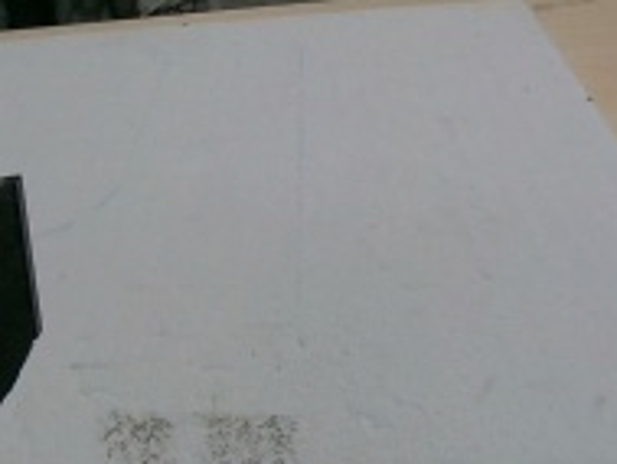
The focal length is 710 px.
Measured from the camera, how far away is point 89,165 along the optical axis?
0.979ft

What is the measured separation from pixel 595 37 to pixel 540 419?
0.29 metres

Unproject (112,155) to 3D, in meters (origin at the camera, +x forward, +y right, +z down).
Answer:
(0.303, -0.085, -0.034)

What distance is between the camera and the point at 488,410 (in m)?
0.19

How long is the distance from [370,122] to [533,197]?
82 mm

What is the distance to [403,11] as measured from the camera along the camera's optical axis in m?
0.41

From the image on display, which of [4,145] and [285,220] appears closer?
[285,220]

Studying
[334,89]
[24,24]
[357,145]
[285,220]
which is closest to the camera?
[285,220]

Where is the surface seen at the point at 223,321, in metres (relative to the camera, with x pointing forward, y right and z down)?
(0.219, -0.026, 0.027)

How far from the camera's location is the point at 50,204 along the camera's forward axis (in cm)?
27.7

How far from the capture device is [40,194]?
0.929 ft

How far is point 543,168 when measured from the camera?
0.887 feet

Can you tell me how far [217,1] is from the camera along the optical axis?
1.89 m

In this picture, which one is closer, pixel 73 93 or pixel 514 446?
pixel 514 446

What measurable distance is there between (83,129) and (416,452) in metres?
0.22

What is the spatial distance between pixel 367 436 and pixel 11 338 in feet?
0.37

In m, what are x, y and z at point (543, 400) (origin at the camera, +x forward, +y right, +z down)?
(0.188, 0.060, 0.043)

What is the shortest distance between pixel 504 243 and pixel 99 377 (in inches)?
5.27

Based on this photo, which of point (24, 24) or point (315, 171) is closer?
point (315, 171)

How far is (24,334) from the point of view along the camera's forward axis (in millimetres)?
95

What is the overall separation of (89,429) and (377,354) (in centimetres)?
8.1

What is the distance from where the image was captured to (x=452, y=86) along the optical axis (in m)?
0.33

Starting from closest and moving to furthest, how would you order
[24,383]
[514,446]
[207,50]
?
[514,446], [24,383], [207,50]
